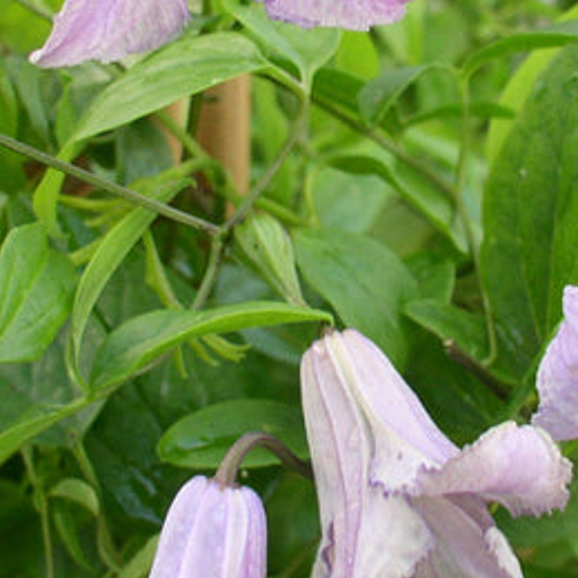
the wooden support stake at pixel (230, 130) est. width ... 0.4 inches.
